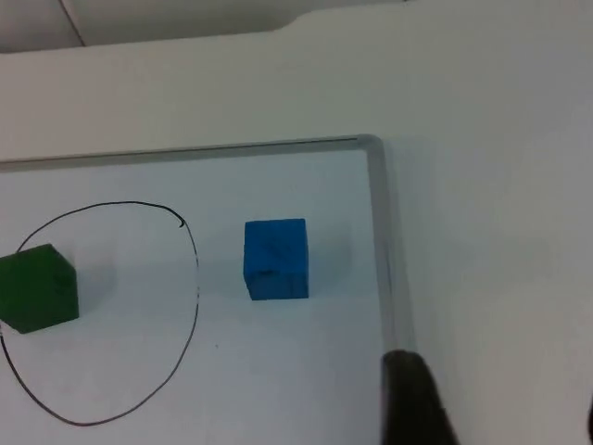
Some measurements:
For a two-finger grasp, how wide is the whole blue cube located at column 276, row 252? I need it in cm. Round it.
Best guess: 5 cm.
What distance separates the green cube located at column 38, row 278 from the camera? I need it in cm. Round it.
The camera is 44 cm from the green cube located at column 38, row 278.
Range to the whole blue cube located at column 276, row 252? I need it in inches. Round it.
It's roughly 17 in from the lens.
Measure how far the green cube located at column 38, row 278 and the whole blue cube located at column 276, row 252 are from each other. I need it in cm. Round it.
Around 19 cm.
